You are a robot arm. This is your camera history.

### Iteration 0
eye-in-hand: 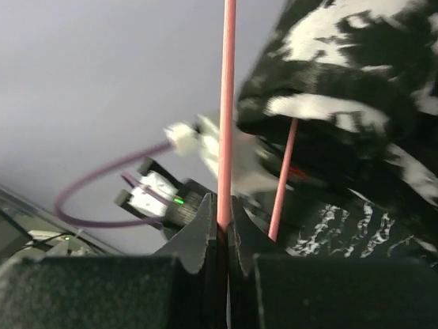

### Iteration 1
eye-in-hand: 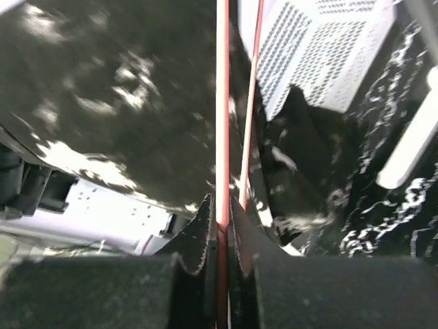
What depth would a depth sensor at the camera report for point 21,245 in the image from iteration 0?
Roughly 63.5 centimetres.

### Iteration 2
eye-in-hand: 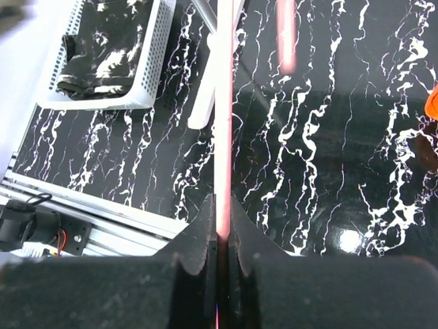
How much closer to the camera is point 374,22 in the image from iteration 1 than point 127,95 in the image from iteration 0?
30.3 centimetres.

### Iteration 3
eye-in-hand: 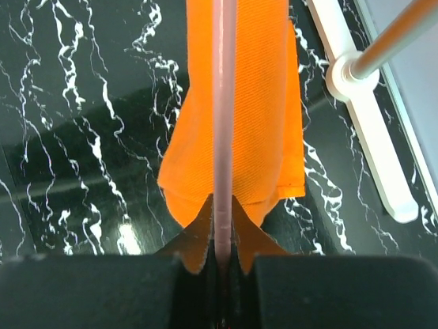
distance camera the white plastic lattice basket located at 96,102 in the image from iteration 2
Roughly 57.1 centimetres.
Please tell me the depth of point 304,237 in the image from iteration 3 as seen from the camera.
Roughly 39.8 centimetres.
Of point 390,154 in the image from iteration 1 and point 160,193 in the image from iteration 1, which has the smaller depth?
Point 160,193 in the image from iteration 1.
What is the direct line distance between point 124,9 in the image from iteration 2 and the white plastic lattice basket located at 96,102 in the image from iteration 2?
Roughly 18.8 centimetres.
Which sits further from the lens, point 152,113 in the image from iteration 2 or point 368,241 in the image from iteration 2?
Point 152,113 in the image from iteration 2.
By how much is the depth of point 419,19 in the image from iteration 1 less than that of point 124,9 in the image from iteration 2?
24.1 centimetres.
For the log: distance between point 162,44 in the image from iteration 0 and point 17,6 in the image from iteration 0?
Roughly 30.9 centimetres.
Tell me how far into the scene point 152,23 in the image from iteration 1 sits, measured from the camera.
Roughly 21.6 centimetres.
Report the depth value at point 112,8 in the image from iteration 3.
Roughly 41.3 centimetres.
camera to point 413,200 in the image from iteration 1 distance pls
Roughly 44.0 centimetres.
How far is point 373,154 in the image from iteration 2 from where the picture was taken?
Roughly 45.5 centimetres.
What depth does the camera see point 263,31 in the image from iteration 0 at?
Roughly 92.1 centimetres.
